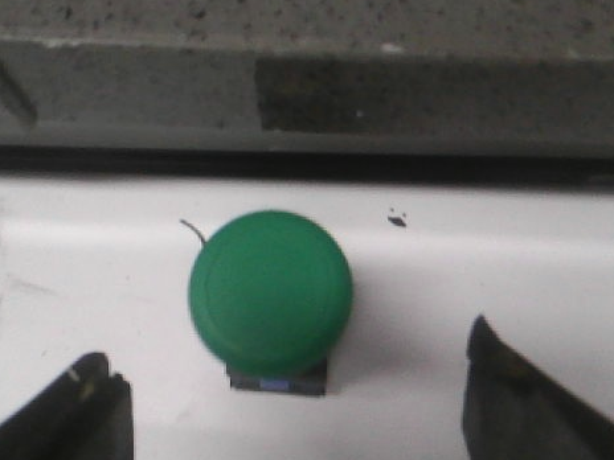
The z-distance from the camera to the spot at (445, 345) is 22.1 centimeters.
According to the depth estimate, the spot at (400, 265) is 23.1 centimeters from the camera.
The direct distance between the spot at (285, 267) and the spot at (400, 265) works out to 8.8 centimeters.
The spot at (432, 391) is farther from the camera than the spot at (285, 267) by 6.4 centimeters.
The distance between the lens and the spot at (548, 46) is 15.3 centimeters.
